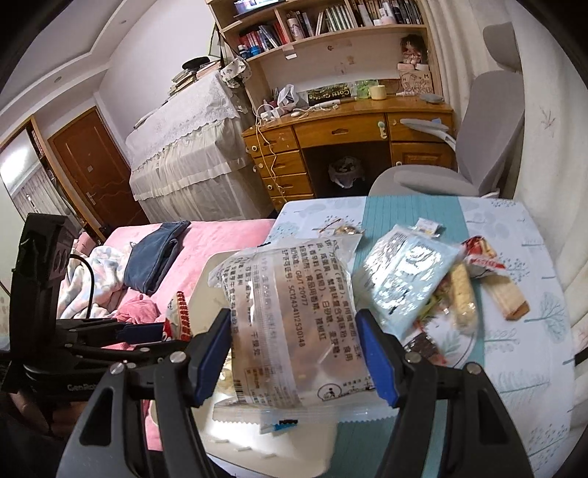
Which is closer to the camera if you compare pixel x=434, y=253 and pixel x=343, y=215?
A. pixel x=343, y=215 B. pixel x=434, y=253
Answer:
B. pixel x=434, y=253
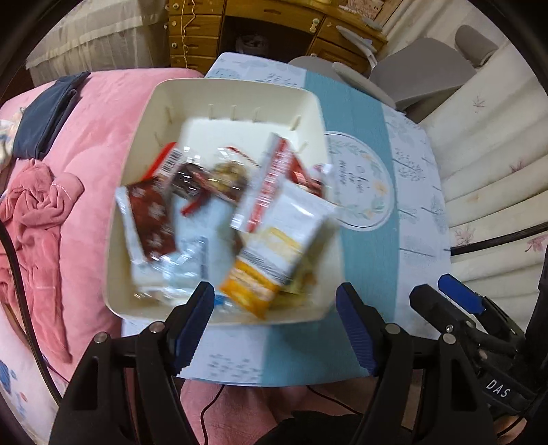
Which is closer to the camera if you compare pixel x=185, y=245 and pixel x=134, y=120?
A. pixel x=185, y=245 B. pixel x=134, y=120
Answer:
A. pixel x=185, y=245
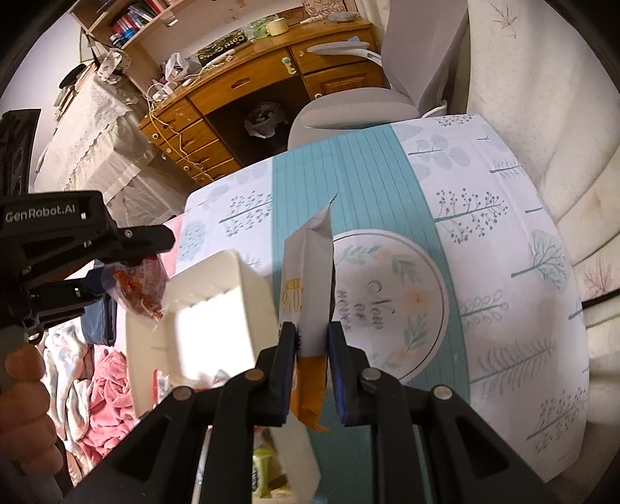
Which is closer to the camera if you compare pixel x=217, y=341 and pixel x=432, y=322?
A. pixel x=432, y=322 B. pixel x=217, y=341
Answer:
A. pixel x=432, y=322
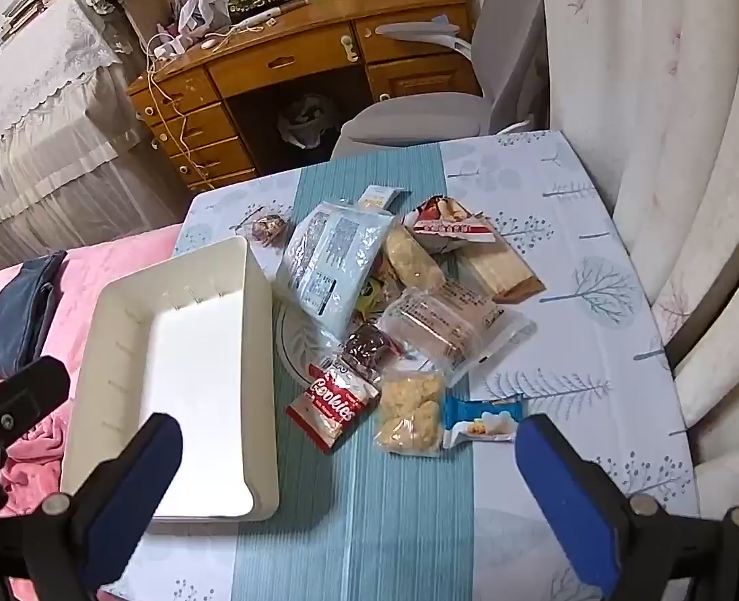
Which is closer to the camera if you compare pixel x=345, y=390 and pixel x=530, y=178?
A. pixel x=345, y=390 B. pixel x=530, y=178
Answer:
A. pixel x=345, y=390
